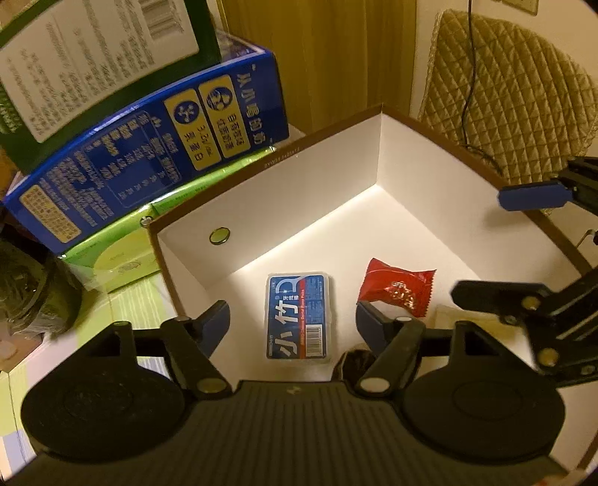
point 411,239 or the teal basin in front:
No teal basin visible
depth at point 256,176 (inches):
8.8
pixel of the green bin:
No green bin in this image
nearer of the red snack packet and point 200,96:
point 200,96
